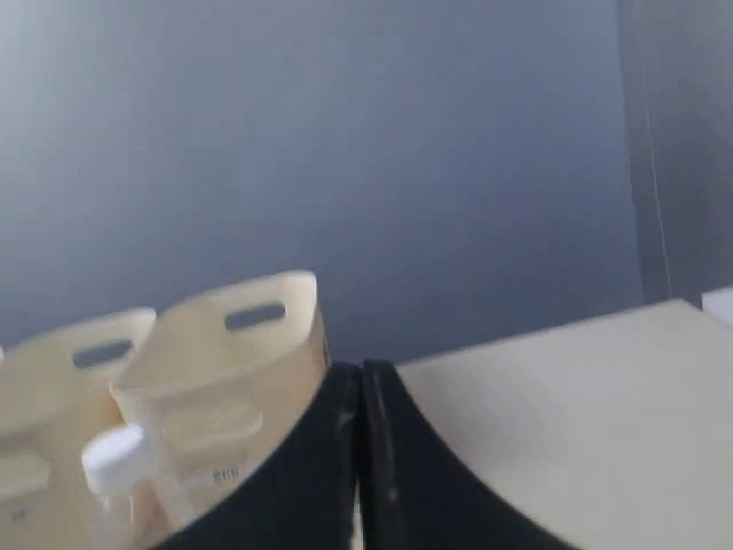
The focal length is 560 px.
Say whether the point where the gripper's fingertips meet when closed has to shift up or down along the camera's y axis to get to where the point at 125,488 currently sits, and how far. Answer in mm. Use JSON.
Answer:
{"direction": "down", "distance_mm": 111}

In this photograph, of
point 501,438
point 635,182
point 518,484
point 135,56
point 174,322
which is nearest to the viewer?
point 518,484

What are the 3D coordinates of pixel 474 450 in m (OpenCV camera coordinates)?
(0.099, 0.181, 0.515)

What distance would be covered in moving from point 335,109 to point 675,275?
621mm

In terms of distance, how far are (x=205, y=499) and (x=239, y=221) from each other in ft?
1.777

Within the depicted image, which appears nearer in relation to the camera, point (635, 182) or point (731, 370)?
point (731, 370)

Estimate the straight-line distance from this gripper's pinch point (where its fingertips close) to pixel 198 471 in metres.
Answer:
0.393

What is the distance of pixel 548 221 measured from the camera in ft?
3.153

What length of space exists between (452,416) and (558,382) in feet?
0.383

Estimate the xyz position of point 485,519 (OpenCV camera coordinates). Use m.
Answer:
(0.014, 0.031, 0.065)

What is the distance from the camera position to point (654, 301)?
99.1cm

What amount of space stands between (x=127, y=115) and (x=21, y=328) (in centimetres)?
42.1

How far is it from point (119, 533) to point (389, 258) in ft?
1.912

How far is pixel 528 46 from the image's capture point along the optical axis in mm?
891

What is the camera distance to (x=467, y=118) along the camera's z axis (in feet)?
2.994

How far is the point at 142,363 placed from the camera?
545 millimetres

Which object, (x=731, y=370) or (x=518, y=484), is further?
(x=731, y=370)

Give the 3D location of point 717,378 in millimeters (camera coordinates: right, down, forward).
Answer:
(327, 119, 530)

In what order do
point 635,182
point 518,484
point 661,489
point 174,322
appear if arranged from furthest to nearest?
point 635,182 → point 174,322 → point 518,484 → point 661,489

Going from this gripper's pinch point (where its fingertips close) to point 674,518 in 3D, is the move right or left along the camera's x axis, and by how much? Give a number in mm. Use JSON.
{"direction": "right", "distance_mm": 213}

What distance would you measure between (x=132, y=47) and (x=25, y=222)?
336mm

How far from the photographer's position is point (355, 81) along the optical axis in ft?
2.922

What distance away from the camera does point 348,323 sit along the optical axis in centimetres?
99.3

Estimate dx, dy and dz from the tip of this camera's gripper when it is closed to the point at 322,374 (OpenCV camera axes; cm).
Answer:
(-3.9, 8.2, 40.3)

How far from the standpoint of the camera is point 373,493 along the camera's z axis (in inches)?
3.24

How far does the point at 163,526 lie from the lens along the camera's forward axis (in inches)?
20.50
